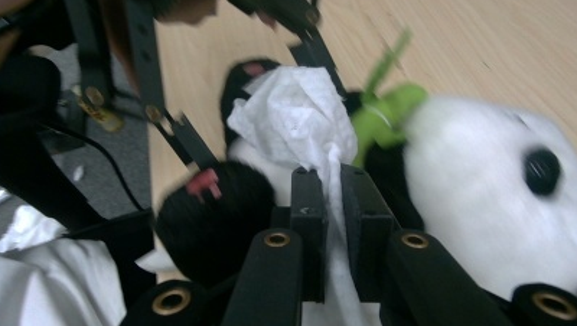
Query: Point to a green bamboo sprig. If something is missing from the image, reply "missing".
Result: <382, 107>
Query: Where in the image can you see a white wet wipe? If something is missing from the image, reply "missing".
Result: <296, 119>
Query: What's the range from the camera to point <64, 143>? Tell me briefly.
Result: Depth: 1.174 m.
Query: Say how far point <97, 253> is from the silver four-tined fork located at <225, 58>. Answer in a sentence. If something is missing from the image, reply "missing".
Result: missing
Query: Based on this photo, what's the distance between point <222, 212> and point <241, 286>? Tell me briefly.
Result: About 0.085 m.
